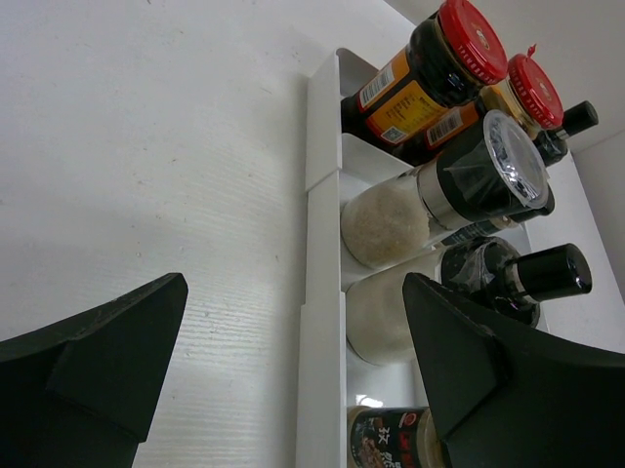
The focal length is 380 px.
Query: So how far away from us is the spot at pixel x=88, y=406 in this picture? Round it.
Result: About 8 centimetres.
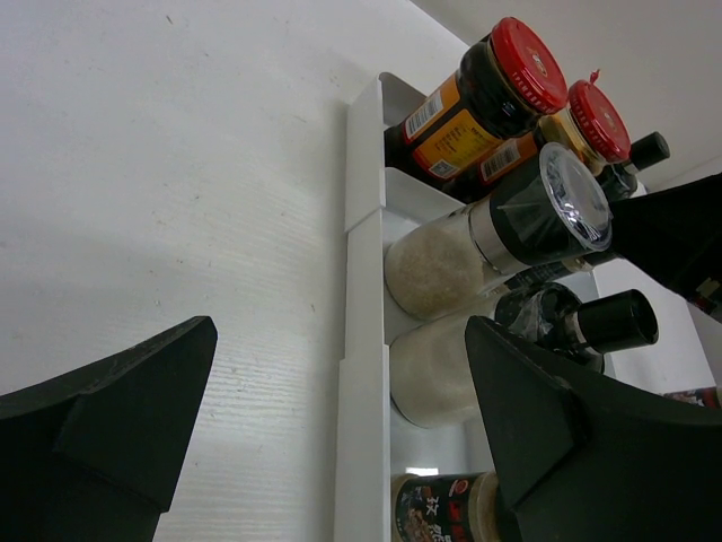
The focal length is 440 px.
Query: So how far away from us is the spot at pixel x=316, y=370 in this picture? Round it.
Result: About 26 centimetres.
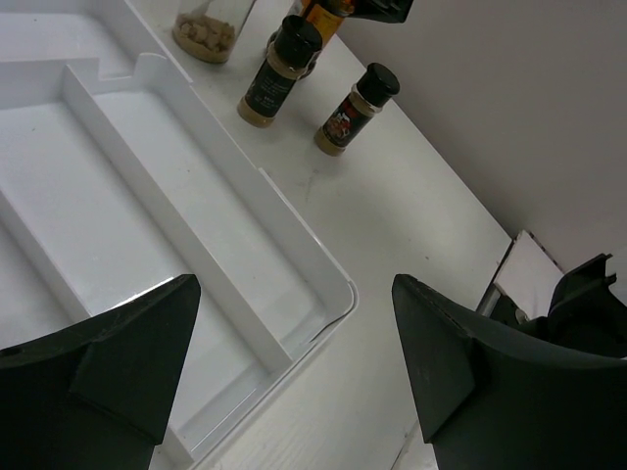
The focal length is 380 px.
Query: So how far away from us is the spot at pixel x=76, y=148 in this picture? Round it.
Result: About 27 centimetres.
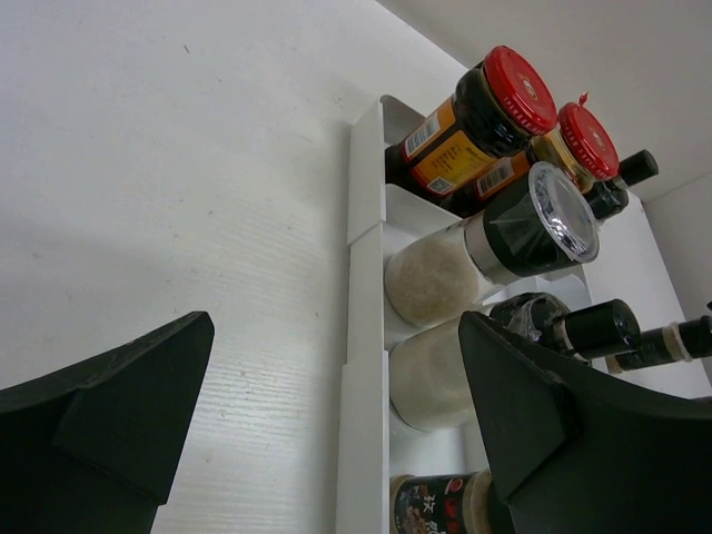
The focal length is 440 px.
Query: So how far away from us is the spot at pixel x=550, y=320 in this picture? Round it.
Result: About 22 centimetres.
